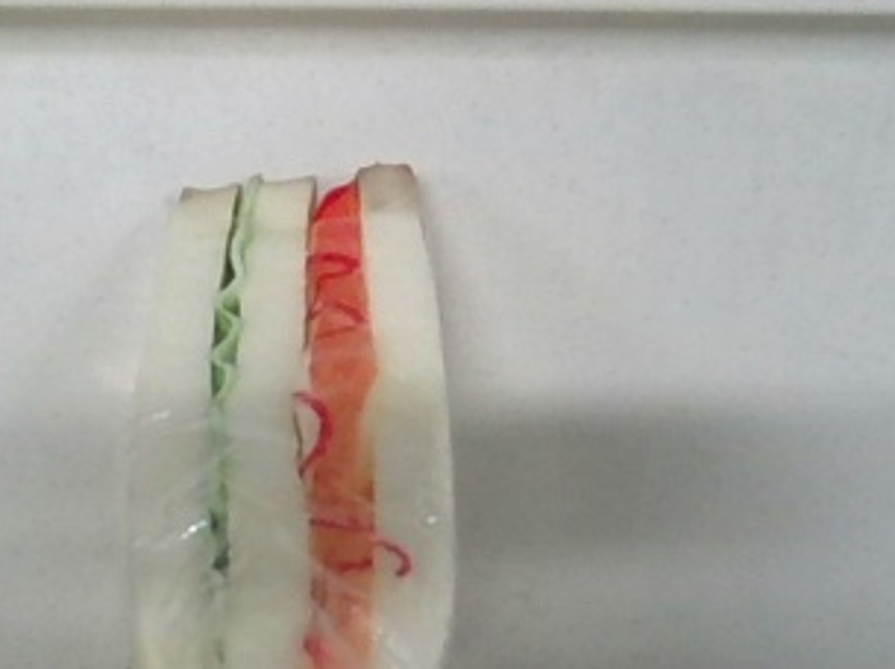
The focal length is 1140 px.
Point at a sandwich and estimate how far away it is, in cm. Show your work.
Position in the image: (283, 582)
Endpoints: (126, 641), (443, 648)
Span in the image = sqrt((443 - 126)**2 + (648 - 641)**2) = 317 px
True span ~ 4.5 cm
Depth = focal length * true span / span in the image = 1140 * 4.5 / 317 = 16.2 cm
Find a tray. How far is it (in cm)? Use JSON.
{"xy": [808, 494], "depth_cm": 23.9}
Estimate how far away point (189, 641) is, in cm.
15.7
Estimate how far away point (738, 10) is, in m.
0.216
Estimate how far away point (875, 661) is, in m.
0.247
